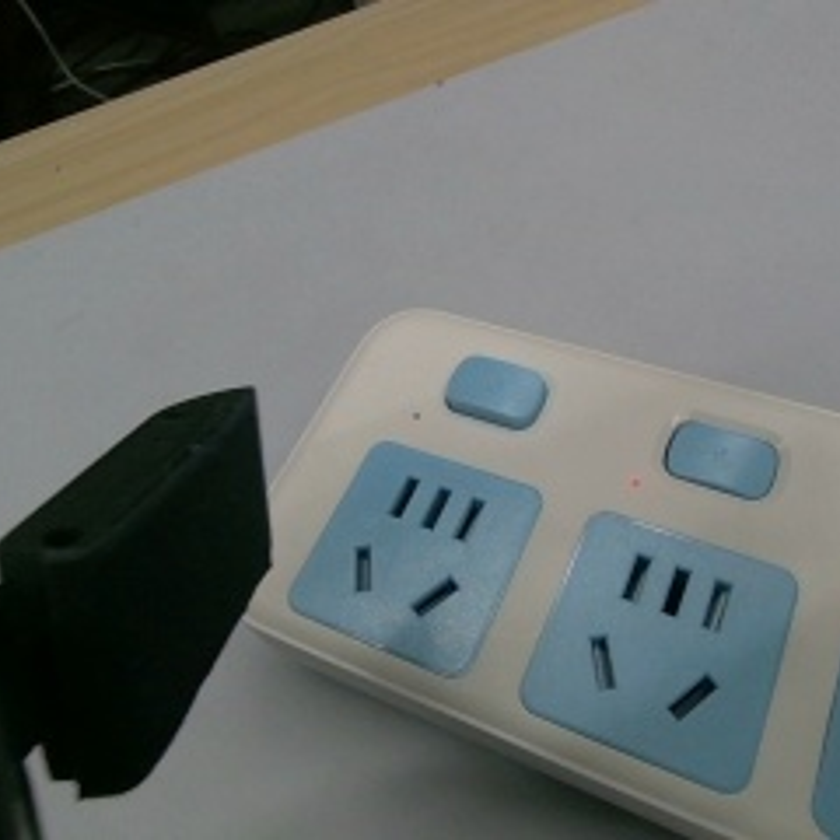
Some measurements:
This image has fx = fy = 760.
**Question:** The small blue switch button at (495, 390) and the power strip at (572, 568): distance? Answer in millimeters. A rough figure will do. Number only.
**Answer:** 36

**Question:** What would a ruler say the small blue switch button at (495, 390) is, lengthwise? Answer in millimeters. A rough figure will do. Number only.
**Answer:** 18

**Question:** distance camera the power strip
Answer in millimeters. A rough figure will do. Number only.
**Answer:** 122

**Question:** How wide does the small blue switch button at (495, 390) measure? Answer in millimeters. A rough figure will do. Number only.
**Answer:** 12

